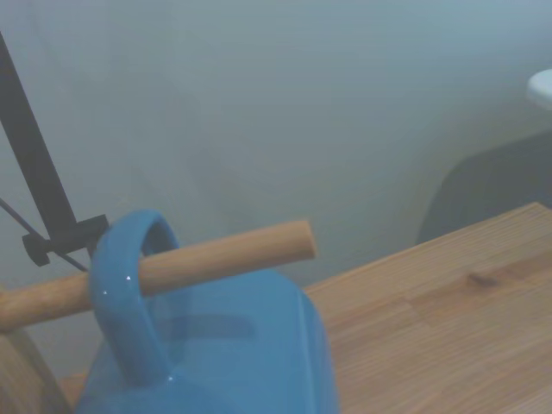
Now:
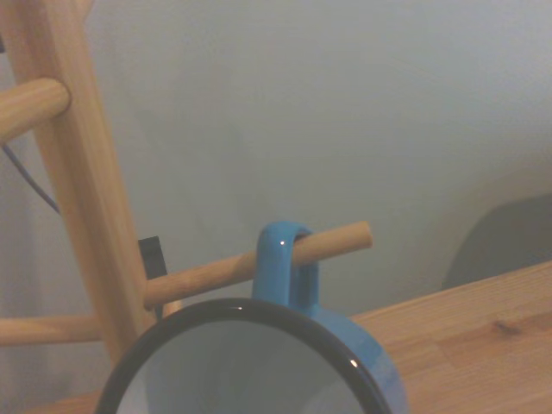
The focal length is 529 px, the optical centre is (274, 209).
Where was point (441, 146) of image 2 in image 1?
[403, 99]
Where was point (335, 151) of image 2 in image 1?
[294, 112]
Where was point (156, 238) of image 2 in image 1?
[103, 216]
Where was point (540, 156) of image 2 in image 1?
[505, 103]
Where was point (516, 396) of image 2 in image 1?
[496, 350]
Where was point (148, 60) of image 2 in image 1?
[78, 23]
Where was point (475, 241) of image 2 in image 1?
[445, 196]
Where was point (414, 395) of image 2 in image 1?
[389, 359]
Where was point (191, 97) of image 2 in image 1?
[131, 62]
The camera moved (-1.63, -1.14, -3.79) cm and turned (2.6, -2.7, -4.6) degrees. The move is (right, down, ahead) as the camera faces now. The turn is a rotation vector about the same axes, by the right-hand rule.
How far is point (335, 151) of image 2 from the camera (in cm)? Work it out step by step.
Match in image 1: (294, 112)
Lens distortion: small
Without the rotation = (294, 112) rotated by (-2.6, 2.7, 4.6) degrees = (326, 139)
Shift in y = 139 − 151 = -12 px
Pixels from centre = 139 − 209 = -70 px
Depth = (focal length × move down − pixels from centre × move ahead) / shift = (529 × (-1.14) − (-70) × (-3.79)) / (-12) = (-603.06 − 265.3) / (-12) = -868.36 / (-12) = 72.4 cm
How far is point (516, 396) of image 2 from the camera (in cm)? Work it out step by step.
Match in image 1: (496, 350)
Lens distortion: small
Without the rotation = (496, 350) rotated by (-2.6, 2.7, 4.6) degrees = (516, 398)
Shift in y = 398 − 396 = 2 px, too small to triangulate
Depth ≈ 39.4 cm
